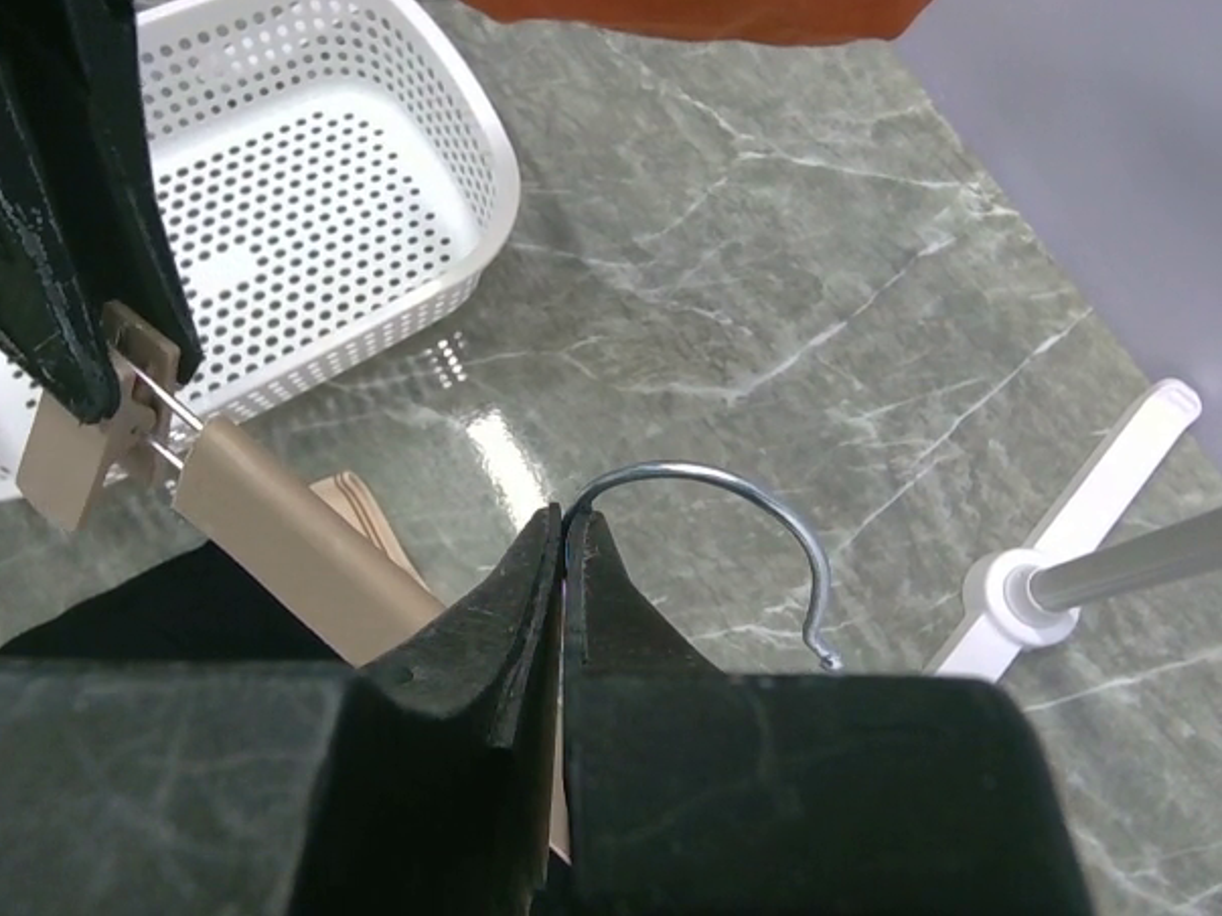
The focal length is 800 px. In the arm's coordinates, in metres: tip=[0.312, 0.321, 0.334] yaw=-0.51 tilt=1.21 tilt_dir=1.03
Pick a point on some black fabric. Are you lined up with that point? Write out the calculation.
Black fabric: at (197, 606)
Spot straight below the gripper: (547, 647)
Gap right in the picture ≈ -0.194 m
Gap up in the picture ≈ 0.017 m
Picture right, in the arm's axes = (cos(yaw), sin(yaw)) = (cos(-0.51), sin(-0.51)) = (0.873, -0.488)
Picture up, in the arm's axes = (-sin(yaw), cos(yaw)) = (0.488, 0.873)
Move = gap right × picture right + gap up × picture up = -0.194 × (0.873, -0.488) + 0.017 × (0.488, 0.873) = (-0.161, 0.110) m
New position = tip + move = (0.312, 0.321) + (-0.161, 0.110) = (0.151, 0.431) m
Length of the move = √((-0.161)² + 0.110²) = 0.195 m
Lined up (within 0.02 m)? 0.195 ≥ 0.02, so no
